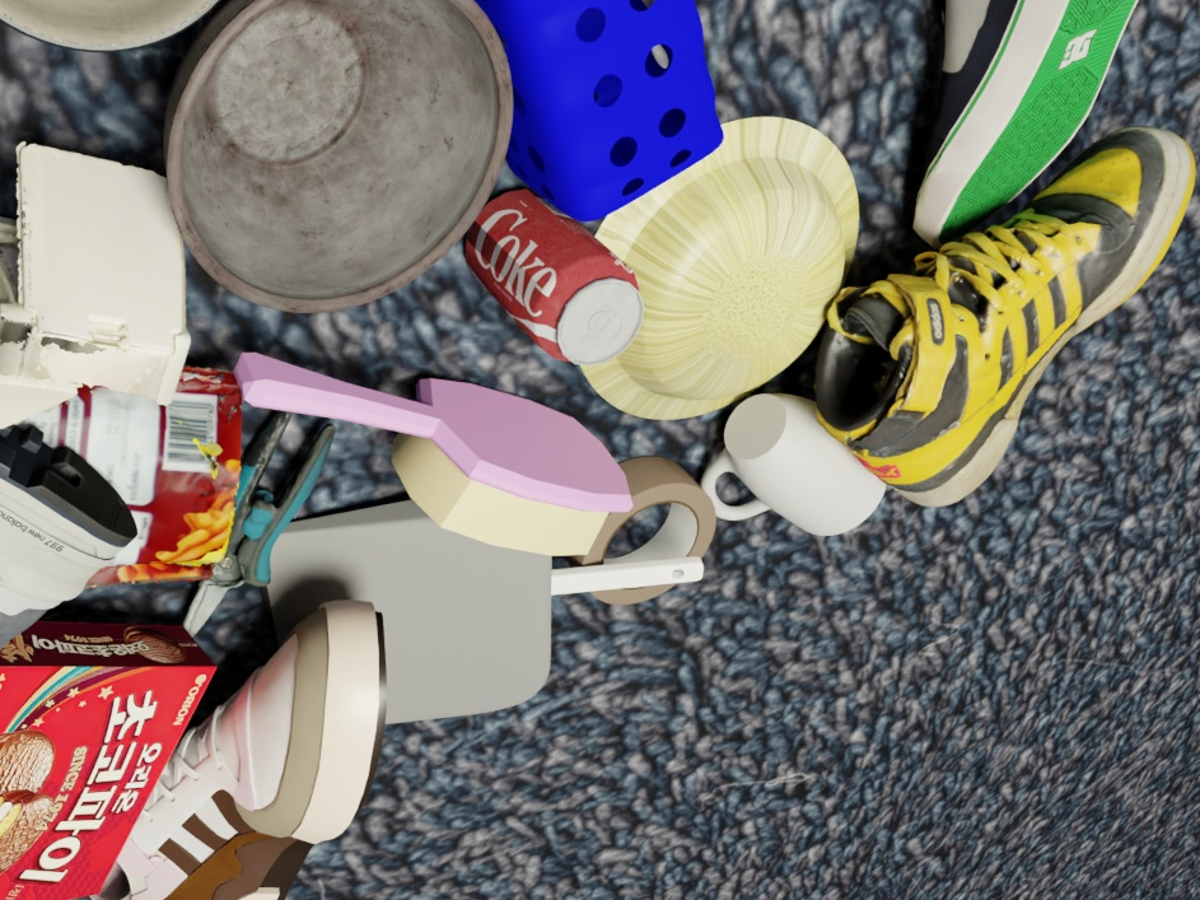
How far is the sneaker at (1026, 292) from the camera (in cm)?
63.6
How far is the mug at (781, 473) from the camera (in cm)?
72.2
